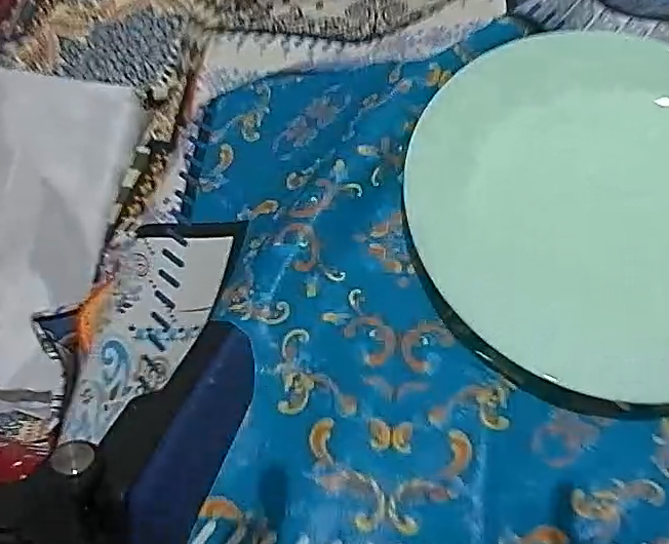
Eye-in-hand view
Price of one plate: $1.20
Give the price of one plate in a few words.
$1.20
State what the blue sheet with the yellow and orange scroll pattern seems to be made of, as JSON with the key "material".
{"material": "fabric or plastic sheeting"}
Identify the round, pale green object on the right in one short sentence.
It looks like a plate.
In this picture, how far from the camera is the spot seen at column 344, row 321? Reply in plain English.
22.9 centimetres, roughly.
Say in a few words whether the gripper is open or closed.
Can't tell from this view
